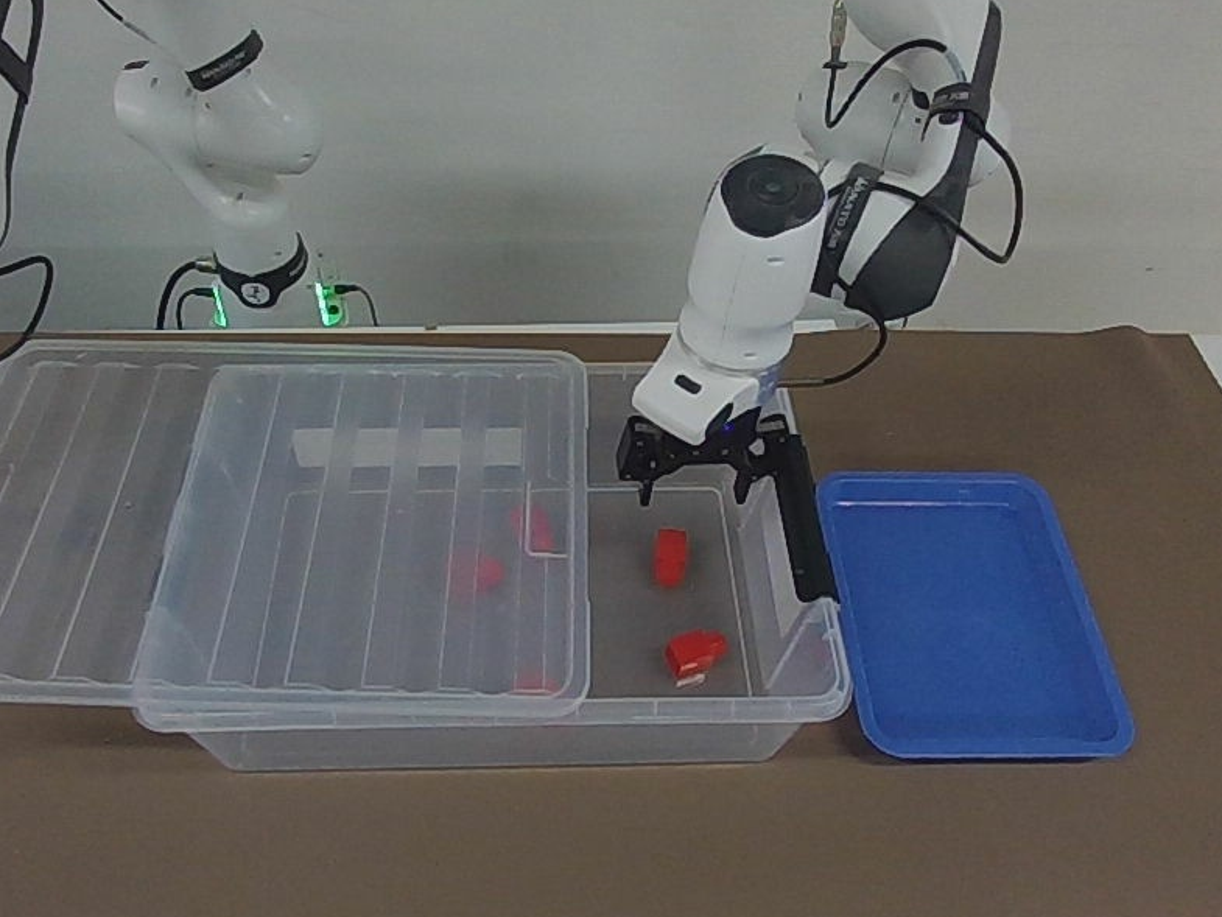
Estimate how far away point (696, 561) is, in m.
1.036
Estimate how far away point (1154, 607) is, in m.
1.021
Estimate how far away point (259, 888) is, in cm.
83.9
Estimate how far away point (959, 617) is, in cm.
100.4
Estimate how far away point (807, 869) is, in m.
0.858
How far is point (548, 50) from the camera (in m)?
1.585
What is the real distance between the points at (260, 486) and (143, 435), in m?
0.132
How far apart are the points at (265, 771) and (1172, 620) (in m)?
0.945
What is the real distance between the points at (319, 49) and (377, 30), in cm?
10.1
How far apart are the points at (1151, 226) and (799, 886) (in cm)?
171.0
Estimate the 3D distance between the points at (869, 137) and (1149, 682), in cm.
68.2
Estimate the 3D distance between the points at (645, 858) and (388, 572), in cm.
34.6
